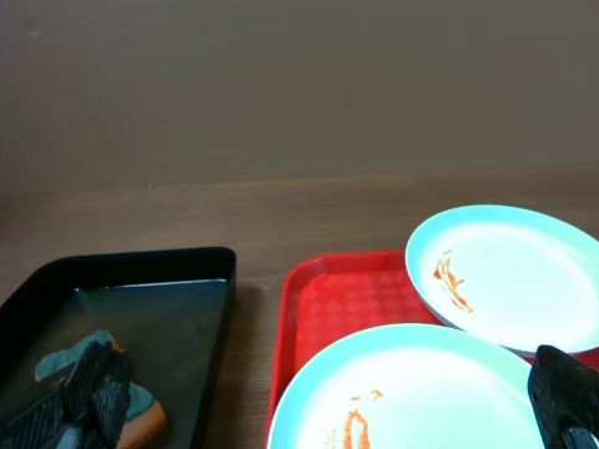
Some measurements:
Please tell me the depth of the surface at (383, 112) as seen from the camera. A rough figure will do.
56 cm.
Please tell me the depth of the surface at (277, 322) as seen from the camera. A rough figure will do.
35 cm.
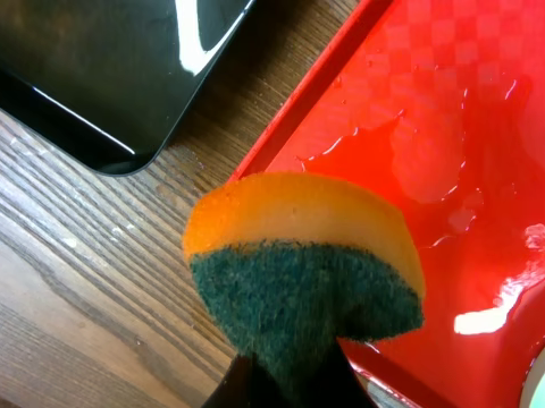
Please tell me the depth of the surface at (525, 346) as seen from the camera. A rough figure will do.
23 cm.
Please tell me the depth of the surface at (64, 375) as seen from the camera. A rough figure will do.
26 cm.
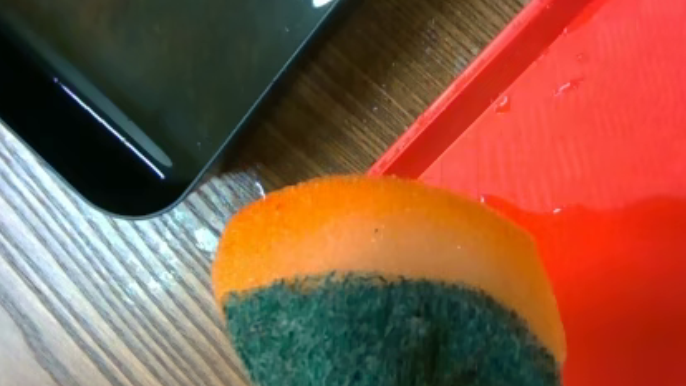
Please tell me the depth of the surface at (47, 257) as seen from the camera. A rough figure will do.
23 cm.
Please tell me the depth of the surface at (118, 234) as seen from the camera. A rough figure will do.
22 cm.
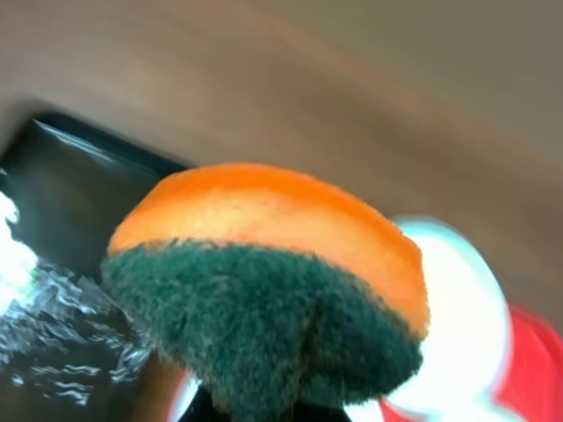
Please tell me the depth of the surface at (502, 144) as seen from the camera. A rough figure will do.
56 cm.
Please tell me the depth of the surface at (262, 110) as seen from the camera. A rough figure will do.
46 cm.
